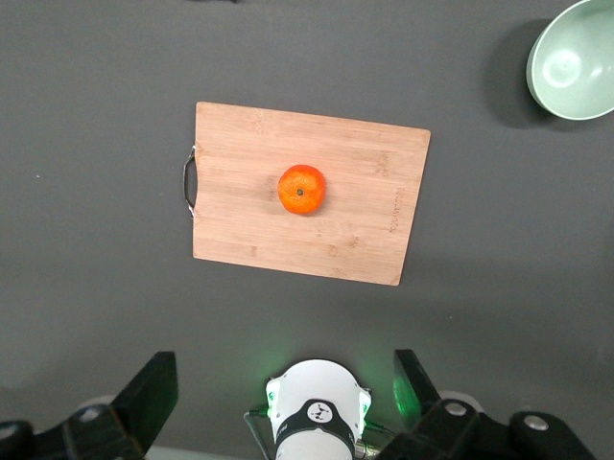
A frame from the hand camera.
the wooden cutting board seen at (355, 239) left/right of gripper = right
Up or down in image to aim the jaws at the wooden cutting board = up
fingers-to-orange vertical offset, tool frame = up by 9.6 centimeters
